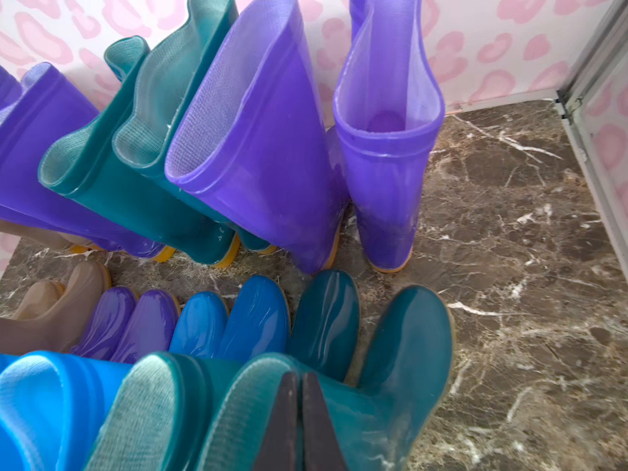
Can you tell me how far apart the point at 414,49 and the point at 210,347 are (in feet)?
1.198

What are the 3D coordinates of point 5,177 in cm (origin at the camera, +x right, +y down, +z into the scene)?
(-31.8, -5.6, 24.8)

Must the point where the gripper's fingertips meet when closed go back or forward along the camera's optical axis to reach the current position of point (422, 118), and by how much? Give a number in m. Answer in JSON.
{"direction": "forward", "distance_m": 0.037}

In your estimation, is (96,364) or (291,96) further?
(291,96)

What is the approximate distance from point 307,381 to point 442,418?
29.9cm

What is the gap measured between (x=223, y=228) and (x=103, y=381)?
0.935 ft

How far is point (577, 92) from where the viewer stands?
424 mm

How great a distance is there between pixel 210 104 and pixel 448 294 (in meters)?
0.335

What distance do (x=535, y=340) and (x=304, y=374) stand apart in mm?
342

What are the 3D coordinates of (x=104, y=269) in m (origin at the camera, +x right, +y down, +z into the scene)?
(-0.405, 0.062, 0.478)

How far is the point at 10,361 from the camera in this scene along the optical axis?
16.0 centimetres

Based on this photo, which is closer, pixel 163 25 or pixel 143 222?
pixel 143 222

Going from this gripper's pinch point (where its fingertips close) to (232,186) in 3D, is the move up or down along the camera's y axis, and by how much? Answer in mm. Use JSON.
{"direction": "up", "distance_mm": 81}

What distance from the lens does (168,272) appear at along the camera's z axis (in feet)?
1.514

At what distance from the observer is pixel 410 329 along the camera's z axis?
282mm

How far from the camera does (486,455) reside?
285 millimetres

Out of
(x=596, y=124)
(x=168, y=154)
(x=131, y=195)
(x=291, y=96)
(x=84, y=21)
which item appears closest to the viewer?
(x=168, y=154)

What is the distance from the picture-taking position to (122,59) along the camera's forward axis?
0.233 metres

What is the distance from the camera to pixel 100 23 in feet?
1.222

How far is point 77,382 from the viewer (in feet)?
0.380

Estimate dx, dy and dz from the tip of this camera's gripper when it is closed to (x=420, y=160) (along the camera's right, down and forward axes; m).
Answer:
(0.061, -0.087, 0.046)

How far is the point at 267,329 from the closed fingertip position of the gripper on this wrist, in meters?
0.256

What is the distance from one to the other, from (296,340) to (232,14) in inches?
12.30

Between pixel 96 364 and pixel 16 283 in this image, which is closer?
pixel 96 364

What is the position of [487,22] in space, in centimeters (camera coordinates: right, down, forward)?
(23.0, -26.4, 37.0)

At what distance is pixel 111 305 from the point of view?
1.347 feet

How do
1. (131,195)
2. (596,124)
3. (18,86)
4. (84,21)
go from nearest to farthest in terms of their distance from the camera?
(131,195) < (18,86) < (84,21) < (596,124)
